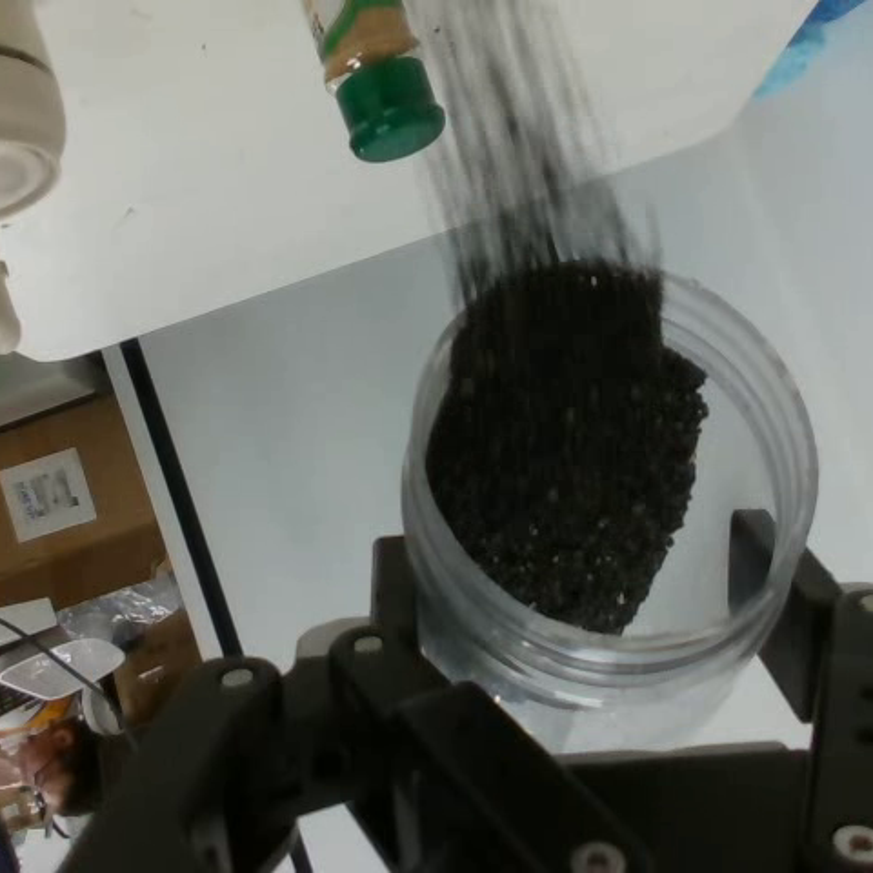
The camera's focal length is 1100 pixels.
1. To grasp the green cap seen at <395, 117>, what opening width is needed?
About 0.031 meters
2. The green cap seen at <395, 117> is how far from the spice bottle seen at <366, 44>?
About 0.028 meters
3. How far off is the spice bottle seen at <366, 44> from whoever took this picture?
About 0.384 meters
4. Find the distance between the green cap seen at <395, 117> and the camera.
About 0.381 meters
